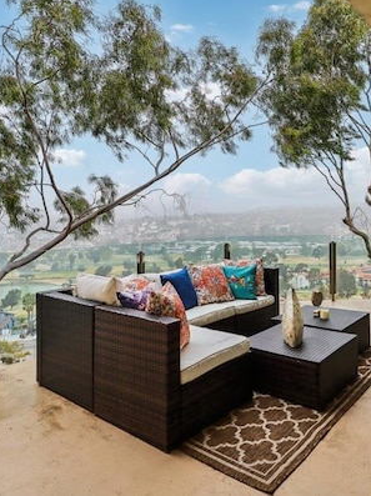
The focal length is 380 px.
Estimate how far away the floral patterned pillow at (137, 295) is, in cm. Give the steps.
Edges: (118, 291), (156, 291)
Physical size ≈ 23.4 cm
Size in pixels = 156 - 118 = 38 px
Distance from the camera = focal length · physical size / size in pixels = 380 · 23.4 / 38 = 234.0 cm
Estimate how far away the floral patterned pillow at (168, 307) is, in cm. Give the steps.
Edges: (149, 292), (190, 337)
Physical size ≈ 35.2 cm
Size in pixels = √((190 - 149)² + (337 - 292)²) = 61 px
Distance from the camera = focal length · physical size / size in pixels = 380 · 35.2 / 61 = 219.3 cm
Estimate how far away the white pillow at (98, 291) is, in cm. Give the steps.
Edges: (75, 280), (122, 289)
Physical size ≈ 31.0 cm
Size in pixels = √((122 - 75)² + (289 - 280)²) = 48 px
Distance from the camera = focal length · physical size / size in pixels = 380 · 31.0 / 48 = 245.4 cm
